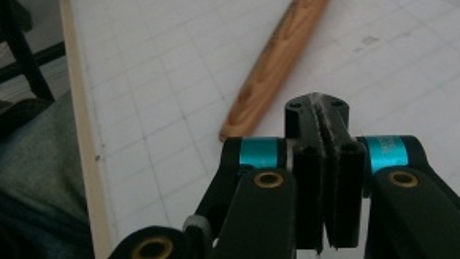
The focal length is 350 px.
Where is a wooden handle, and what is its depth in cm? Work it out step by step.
Location: (287, 43)
Edge pixels: (266, 46), (294, 62)
Size in pixels = sqrt((294 - 266)**2 + (62 - 46)**2) = 32 px
Real size ~ 1.7 cm
Depth = focal length * real size / size in pixels = 350 * 1.7 / 32 = 18.6 cm
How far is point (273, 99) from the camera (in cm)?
18.4
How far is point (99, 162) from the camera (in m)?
0.181
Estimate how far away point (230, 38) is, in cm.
21.9
